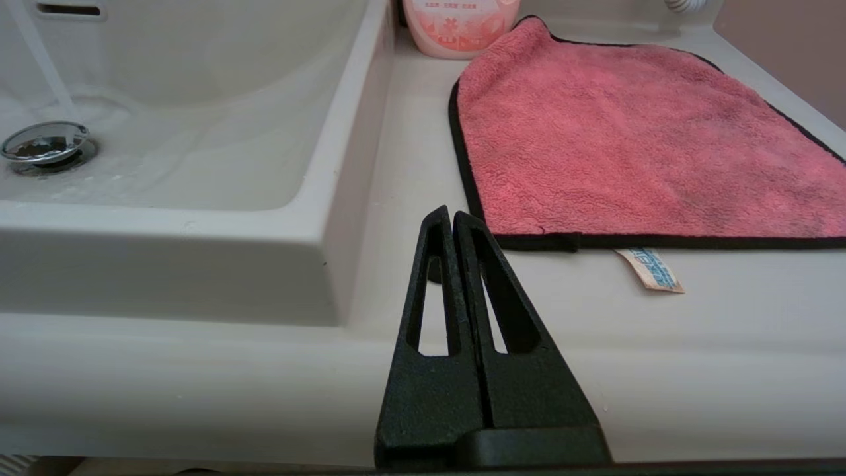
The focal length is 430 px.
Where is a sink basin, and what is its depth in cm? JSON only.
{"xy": [198, 227], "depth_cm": 16.0}
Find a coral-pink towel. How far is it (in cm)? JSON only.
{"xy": [624, 151], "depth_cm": 30.1}
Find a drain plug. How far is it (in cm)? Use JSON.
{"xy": [48, 147], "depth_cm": 36.8}
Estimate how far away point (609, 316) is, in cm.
20.5
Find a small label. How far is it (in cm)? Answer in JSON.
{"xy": [653, 272], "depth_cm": 22.1}
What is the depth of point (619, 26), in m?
0.470
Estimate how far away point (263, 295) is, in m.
0.179
